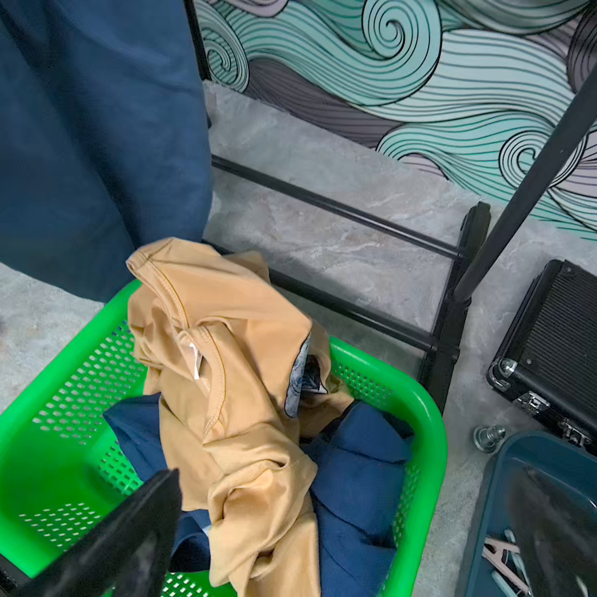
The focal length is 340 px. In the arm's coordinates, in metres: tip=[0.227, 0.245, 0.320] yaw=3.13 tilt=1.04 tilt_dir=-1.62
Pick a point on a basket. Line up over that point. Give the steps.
Basket: at (7, 464)
Going straight down, the gripper lands at: (322, 512)
Error right in the image ≈ -0.277 m
Error up in the image ≈ 0.032 m
Image right, in the arm's axes = (cos(yaw), sin(yaw)) = (cos(3.13), sin(3.13)) = (-1.000, 0.012)
Image up, in the arm's axes = (-sin(yaw), cos(yaw)) = (-0.012, -1.000)
Move = error right × image right + error up × image up = -0.277 × (-1.000, 0.012) + 0.032 × (-0.012, -1.000) = (0.277, -0.035) m
New position = tip + move = (0.227, 0.245) + (0.277, -0.035) = (0.504, 0.210) m
Length of the move = √(0.277² + (-0.035)²) = 0.279 m
Lined up already (within 0.02 m)? 0.279 ≥ 0.02, so no
